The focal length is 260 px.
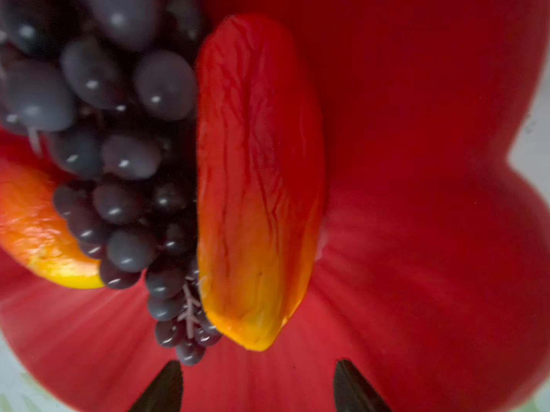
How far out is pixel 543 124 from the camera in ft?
0.318

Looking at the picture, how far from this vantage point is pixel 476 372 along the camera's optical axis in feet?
0.244

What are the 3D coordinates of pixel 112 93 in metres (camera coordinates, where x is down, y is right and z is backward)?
(-0.031, -0.048, -0.075)

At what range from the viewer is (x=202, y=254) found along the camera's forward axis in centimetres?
9.1

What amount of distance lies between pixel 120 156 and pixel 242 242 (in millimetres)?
48

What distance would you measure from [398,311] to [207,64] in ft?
0.339

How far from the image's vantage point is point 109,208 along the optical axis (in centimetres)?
8.9

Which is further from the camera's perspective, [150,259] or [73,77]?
[150,259]

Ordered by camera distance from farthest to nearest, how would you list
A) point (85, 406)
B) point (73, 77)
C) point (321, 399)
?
point (85, 406)
point (321, 399)
point (73, 77)

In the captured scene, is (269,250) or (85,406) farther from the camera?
(85,406)

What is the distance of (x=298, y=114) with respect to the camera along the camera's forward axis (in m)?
0.085

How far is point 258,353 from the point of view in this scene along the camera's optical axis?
14.3cm

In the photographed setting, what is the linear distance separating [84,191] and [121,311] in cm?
9.6

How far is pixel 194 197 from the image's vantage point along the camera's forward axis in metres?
0.108

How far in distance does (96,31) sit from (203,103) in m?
0.033

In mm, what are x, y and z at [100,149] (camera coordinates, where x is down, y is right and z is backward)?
(-17, -58, -84)

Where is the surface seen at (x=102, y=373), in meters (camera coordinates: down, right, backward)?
(0.097, -0.108, -0.147)

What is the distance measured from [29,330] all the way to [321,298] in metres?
0.173

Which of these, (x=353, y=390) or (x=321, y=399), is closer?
(x=353, y=390)

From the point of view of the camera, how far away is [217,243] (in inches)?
3.40

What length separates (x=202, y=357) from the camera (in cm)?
15.0

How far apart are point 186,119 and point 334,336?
10.8cm

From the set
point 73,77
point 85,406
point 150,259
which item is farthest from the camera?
point 85,406
